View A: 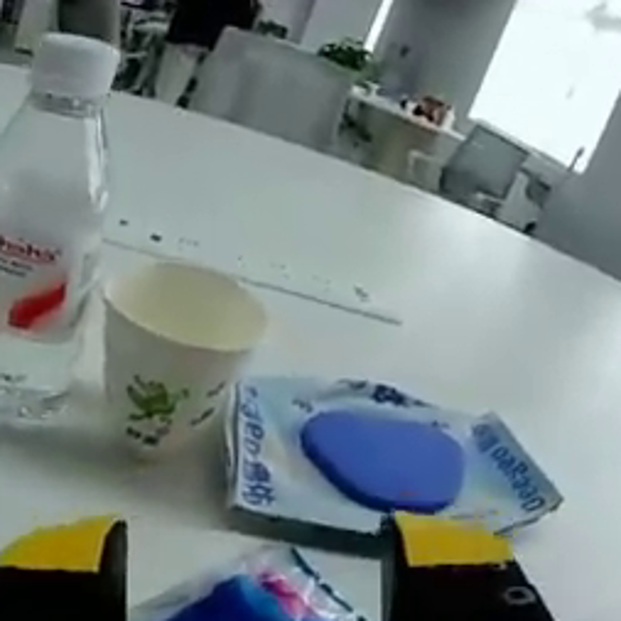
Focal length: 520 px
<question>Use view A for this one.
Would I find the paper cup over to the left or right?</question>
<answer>left</answer>
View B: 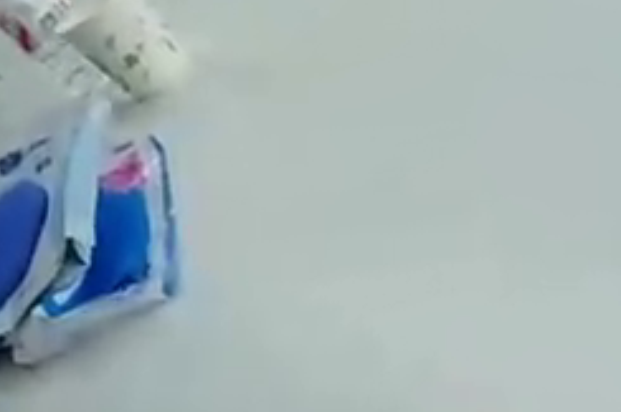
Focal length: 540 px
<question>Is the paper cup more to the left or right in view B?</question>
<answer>left</answer>
